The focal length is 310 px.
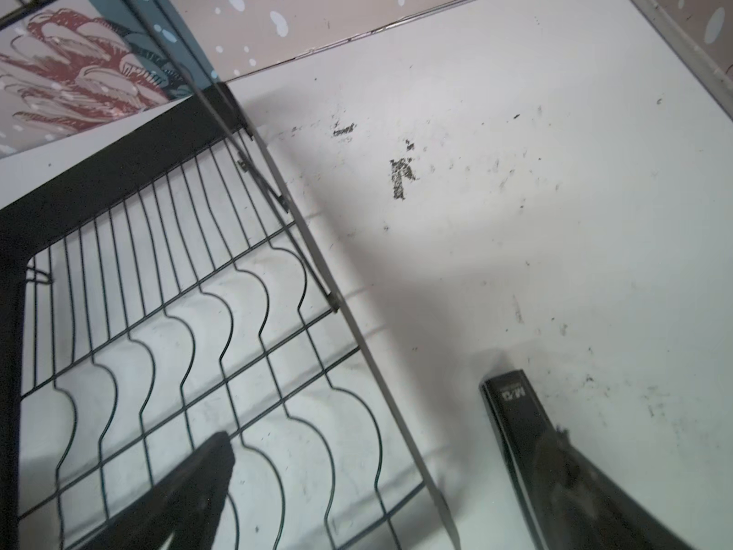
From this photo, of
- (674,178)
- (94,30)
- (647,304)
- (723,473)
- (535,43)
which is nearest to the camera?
(723,473)

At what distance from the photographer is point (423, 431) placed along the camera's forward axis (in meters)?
0.217

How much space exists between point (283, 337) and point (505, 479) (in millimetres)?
185

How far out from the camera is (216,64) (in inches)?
17.61

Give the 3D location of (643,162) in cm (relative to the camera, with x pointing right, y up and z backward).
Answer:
(23.7, 9.1, -24.9)

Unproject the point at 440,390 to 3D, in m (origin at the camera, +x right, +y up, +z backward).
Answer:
(0.055, -0.078, -0.224)

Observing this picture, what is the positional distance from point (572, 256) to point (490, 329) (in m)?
0.087

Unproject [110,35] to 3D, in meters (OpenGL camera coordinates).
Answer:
(-0.324, 0.286, -0.411)

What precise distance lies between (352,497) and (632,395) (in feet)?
0.646

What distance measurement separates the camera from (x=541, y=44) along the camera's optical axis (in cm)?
32.3

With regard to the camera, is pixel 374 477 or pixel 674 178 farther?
pixel 674 178

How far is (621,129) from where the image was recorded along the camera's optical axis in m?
0.264

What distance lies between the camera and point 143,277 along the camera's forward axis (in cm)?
30.8

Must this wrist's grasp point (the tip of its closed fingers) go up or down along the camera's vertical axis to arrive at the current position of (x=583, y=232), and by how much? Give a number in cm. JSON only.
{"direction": "up", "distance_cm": 8.1}

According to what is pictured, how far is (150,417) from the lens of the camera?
0.258 metres

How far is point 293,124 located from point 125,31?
256 millimetres

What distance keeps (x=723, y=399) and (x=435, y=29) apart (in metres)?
0.428

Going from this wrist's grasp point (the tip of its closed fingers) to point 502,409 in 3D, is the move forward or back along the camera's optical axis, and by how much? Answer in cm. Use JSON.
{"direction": "forward", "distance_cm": 8.7}

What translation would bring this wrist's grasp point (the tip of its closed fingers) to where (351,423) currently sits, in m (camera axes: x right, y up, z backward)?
(-0.015, -0.052, -0.133)

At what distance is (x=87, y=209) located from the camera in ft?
1.171

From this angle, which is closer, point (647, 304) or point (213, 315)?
point (647, 304)

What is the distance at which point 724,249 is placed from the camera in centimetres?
21.1

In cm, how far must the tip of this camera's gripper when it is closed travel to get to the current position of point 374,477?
14.2

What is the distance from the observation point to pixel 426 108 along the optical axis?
1.075 ft

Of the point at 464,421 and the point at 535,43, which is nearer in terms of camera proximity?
the point at 464,421

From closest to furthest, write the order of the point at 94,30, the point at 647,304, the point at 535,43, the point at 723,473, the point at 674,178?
the point at 723,473
the point at 647,304
the point at 674,178
the point at 535,43
the point at 94,30

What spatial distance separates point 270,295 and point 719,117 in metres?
0.414
